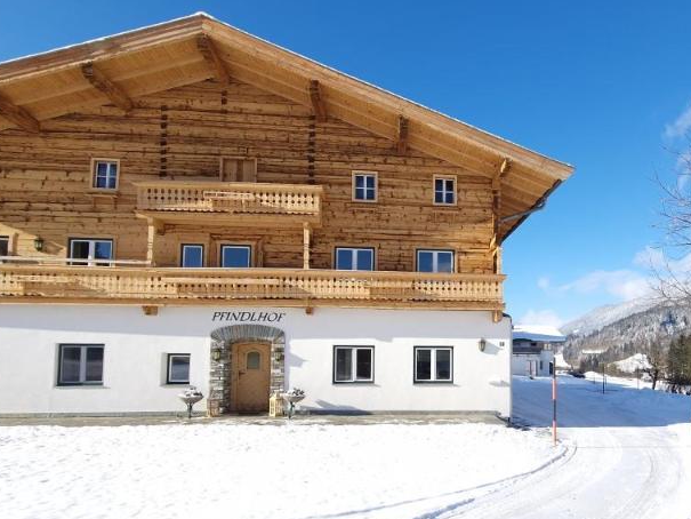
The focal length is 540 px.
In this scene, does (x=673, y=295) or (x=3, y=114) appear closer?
(x=673, y=295)

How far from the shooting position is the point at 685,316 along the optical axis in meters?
9.22

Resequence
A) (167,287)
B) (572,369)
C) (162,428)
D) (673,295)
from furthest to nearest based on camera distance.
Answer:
(572,369) > (167,287) > (162,428) > (673,295)

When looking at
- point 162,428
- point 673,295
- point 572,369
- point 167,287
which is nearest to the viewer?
point 673,295

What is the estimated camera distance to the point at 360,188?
20.7 m

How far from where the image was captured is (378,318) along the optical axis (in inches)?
728

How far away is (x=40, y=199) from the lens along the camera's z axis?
21872 mm

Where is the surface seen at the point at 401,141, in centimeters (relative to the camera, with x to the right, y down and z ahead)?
(228, -421, 2038)

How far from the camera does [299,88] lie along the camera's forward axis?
2099 centimetres

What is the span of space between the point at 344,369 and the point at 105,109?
12670 millimetres

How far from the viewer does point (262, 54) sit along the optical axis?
20.3 meters

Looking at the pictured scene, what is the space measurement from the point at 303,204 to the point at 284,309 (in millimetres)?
3631

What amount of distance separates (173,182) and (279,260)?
4.11 metres

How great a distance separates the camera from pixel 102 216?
70.1ft

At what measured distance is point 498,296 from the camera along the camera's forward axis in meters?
17.8

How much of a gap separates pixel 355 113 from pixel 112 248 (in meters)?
9.71

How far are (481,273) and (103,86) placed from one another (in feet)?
46.8

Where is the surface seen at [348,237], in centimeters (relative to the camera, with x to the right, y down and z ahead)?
(35, -69, 2027)

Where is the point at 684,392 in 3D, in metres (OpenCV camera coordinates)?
(31.81, 12.37, 43.73)

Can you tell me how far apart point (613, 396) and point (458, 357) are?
19.8 m

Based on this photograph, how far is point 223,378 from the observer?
61.7ft

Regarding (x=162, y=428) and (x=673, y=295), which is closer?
(x=673, y=295)
